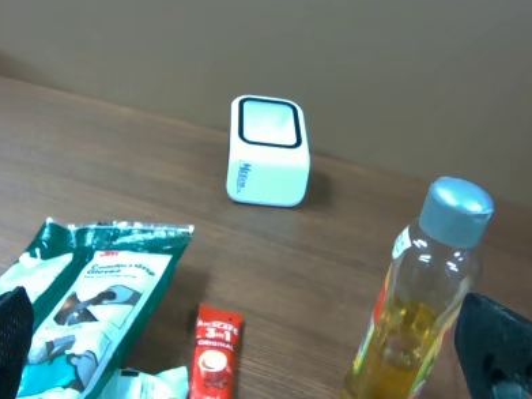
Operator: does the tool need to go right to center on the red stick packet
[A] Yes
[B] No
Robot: B
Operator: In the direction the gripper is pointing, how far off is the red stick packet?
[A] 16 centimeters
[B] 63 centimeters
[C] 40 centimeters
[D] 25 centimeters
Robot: A
